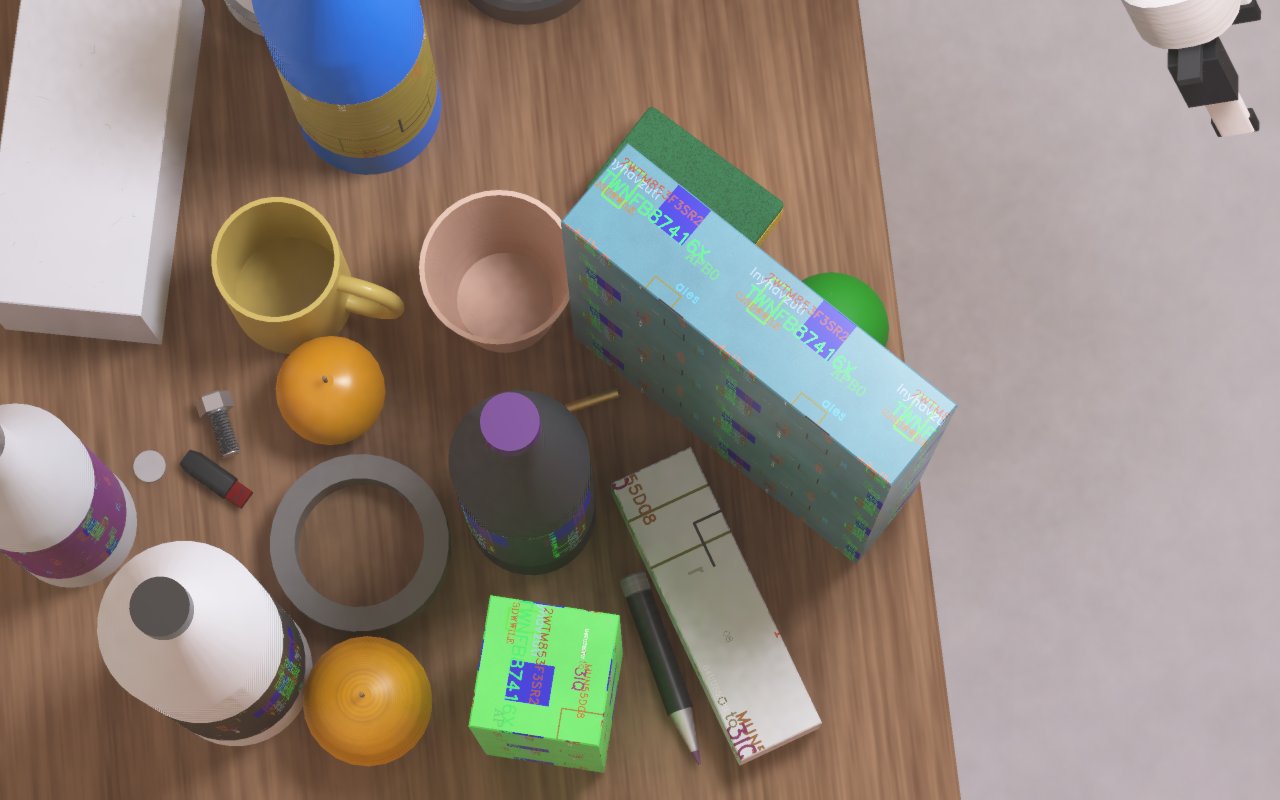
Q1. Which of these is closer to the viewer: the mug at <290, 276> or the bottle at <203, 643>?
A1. bottle

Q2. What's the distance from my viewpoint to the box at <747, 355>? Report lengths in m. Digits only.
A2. 1.66

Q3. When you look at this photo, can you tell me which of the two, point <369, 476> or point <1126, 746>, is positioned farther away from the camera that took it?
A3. point <1126, 746>

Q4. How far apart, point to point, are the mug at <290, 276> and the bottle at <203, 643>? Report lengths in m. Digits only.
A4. 0.37

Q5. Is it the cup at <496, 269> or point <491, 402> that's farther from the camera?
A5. cup at <496, 269>

